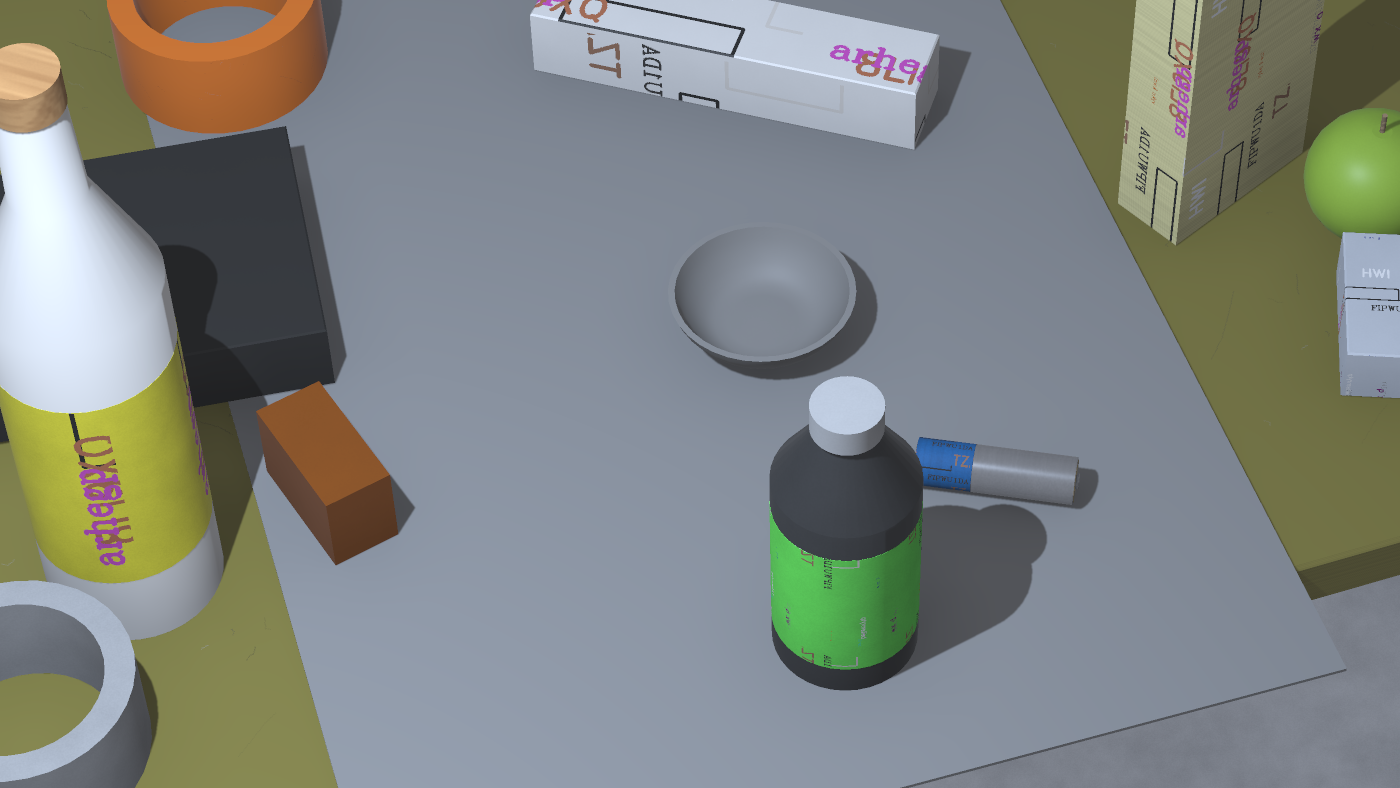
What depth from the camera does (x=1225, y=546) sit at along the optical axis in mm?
1560

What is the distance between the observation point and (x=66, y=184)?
1.37 metres

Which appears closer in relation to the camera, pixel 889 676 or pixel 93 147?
pixel 889 676

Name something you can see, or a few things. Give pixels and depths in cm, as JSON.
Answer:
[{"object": "bottle", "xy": [95, 374], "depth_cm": 141.5}, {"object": "box", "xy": [749, 60], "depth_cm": 170.8}]

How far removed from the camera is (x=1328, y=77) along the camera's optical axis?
1.75 metres

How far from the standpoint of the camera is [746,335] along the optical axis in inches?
64.58

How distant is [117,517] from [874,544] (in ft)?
1.02

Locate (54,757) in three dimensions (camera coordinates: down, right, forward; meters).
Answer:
(0.145, -0.258, 1.447)

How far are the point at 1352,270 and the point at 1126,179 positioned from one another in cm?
11.7

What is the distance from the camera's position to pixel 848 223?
1.69 m

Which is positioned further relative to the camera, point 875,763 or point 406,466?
point 406,466

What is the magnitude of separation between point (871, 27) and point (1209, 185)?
180 millimetres

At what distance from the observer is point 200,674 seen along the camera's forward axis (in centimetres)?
153.2

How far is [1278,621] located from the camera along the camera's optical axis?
1.53 m

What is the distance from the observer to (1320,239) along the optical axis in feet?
5.50

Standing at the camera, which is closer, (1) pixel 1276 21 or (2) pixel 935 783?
(1) pixel 1276 21

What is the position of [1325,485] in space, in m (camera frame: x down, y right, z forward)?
(0.040, 0.273, 1.583)

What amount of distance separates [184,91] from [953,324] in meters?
0.38
